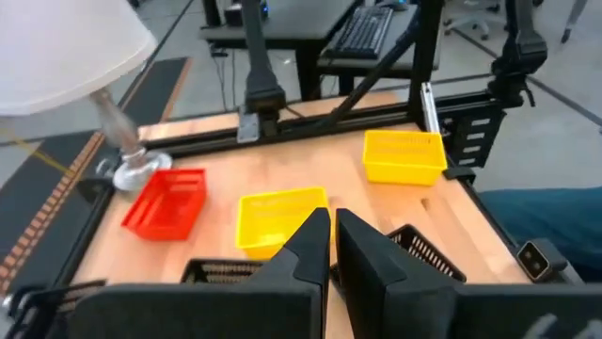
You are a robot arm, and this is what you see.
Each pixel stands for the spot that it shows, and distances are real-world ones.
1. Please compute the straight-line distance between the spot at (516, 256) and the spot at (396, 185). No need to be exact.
23 cm
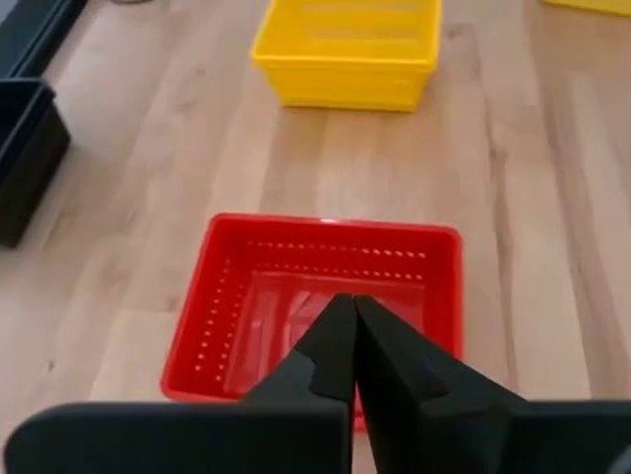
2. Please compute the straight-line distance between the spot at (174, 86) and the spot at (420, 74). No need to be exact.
26 cm
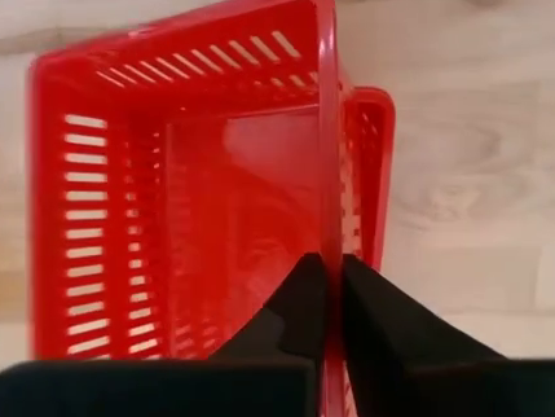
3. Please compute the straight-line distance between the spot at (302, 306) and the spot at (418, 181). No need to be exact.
18 cm
